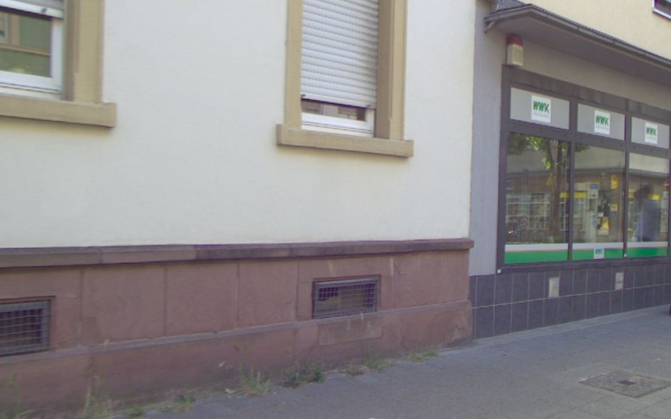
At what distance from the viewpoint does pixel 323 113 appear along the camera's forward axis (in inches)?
227

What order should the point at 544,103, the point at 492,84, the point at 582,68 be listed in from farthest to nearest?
the point at 582,68, the point at 544,103, the point at 492,84

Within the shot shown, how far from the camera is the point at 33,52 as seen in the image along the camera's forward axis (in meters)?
4.53

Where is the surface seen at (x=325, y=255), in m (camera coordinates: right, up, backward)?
(-0.08, -0.36, -5.40)

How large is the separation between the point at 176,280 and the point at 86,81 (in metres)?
1.41

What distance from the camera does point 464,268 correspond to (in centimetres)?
664

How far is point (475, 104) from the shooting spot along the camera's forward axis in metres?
6.86

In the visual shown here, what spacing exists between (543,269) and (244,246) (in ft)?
13.8

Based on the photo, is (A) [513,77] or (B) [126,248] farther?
(A) [513,77]

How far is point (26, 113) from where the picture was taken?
3863mm

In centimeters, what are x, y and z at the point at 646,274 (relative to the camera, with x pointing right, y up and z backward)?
(446, -90, -953)

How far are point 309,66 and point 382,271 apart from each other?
185 centimetres

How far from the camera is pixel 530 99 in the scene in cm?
751

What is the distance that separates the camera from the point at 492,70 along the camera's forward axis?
277 inches

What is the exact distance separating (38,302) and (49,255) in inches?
11.2

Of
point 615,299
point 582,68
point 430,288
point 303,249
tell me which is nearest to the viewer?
point 303,249

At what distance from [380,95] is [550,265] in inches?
126

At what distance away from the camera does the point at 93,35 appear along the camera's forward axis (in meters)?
4.18

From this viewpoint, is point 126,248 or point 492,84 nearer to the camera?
point 126,248

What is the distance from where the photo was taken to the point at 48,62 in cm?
431

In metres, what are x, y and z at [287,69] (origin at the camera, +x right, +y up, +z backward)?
(-0.38, 1.07, -5.19)

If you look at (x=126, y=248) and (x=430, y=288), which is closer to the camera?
(x=126, y=248)

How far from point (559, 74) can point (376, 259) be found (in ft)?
12.1
